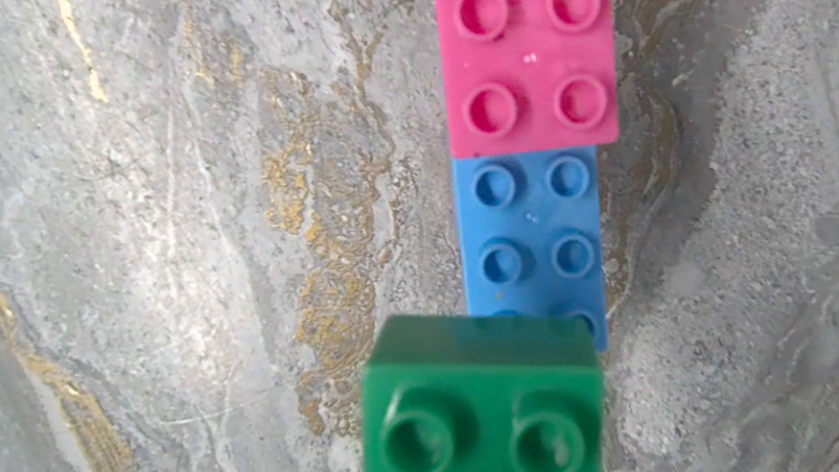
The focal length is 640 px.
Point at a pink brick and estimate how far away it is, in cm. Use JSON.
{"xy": [526, 18], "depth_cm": 11.5}
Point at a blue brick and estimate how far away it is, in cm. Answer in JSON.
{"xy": [526, 198], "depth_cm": 12.2}
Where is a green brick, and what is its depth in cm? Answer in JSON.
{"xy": [481, 393], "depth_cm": 7.9}
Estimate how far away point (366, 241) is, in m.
0.217
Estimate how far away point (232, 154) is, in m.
0.208
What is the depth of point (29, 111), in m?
0.199
